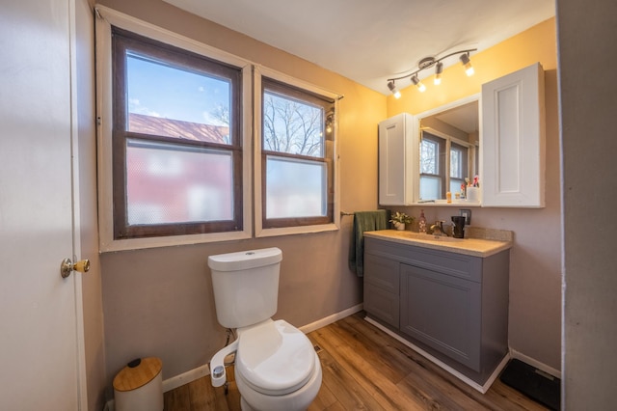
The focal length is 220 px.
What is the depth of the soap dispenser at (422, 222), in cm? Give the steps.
Edges: (421, 209), (422, 233)
Real size ≈ 23.4 cm
Size in the image = √((422 − 421)² + (233 − 209)²) = 24 px
Distance = focal length × real size ÷ size in the image = 220 × 23.4 ÷ 24 = 214.5 cm
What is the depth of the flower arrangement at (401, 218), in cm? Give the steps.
Edges: (390, 217), (413, 219)
Real size ≈ 23.9 cm
Size in the image = √((413 − 390)² + (219 − 217)²) = 23 px
Distance = focal length × real size ÷ size in the image = 220 × 23.9 ÷ 23 = 228.6 cm
